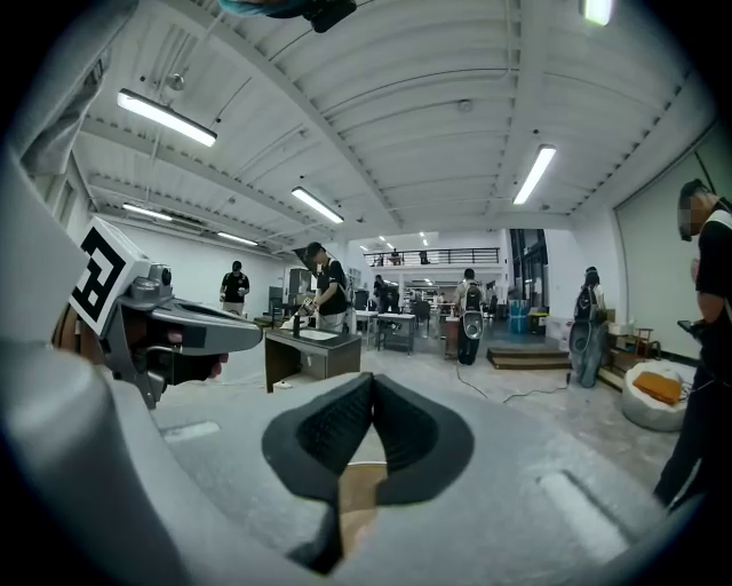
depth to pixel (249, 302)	5.00 m
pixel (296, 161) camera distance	1.97 m
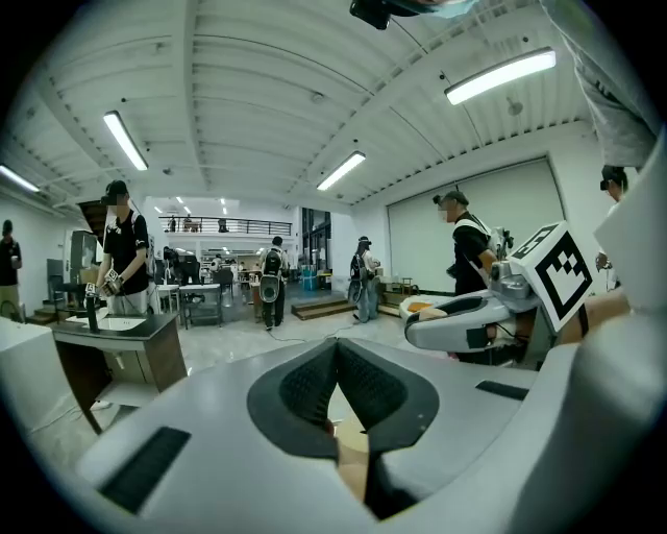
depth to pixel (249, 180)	2.84 m
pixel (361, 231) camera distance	4.26 m
